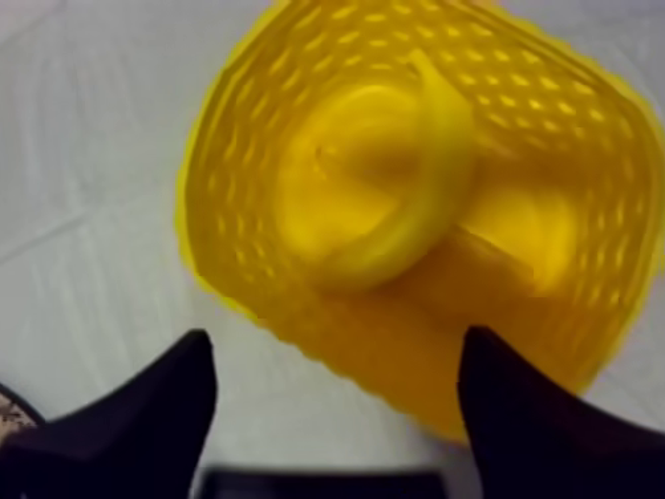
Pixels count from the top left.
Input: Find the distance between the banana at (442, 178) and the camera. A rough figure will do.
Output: Roughly 31 cm from the viewpoint.
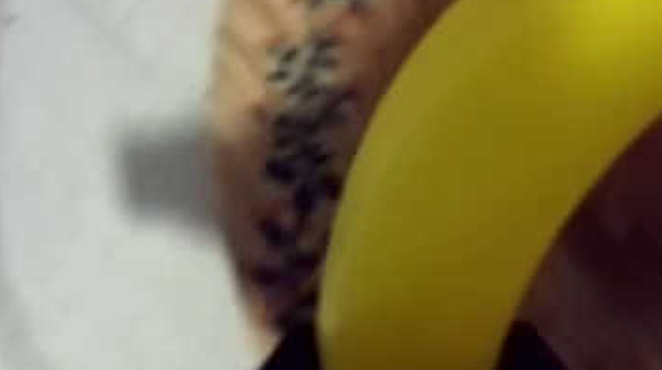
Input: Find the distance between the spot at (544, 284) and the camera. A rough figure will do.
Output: Roughly 15 cm from the viewpoint.
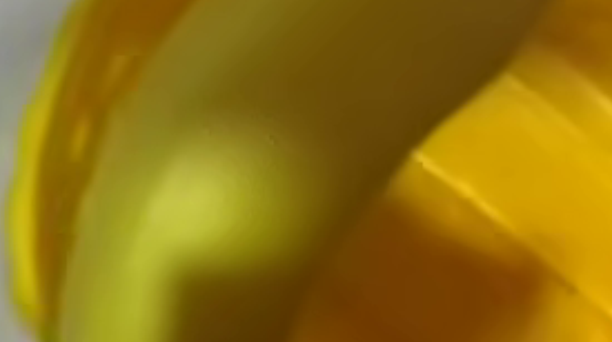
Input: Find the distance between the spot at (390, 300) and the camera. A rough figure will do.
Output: Roughly 28 cm from the viewpoint.
